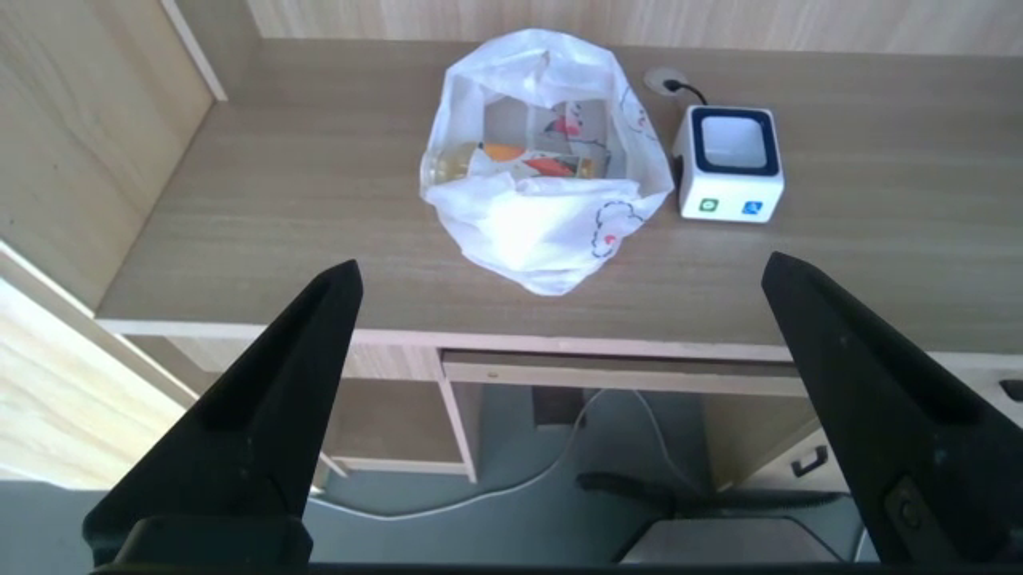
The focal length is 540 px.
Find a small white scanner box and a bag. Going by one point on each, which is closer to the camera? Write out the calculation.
Small white scanner box: pixel (726, 152), depth ≈ 54.3 cm
Bag: pixel (537, 95), depth ≈ 62.4 cm
Compare the depths: 54.3 < 62.4
Closer to the camera: small white scanner box
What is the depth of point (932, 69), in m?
0.721
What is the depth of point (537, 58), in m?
0.576
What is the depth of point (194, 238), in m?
0.554
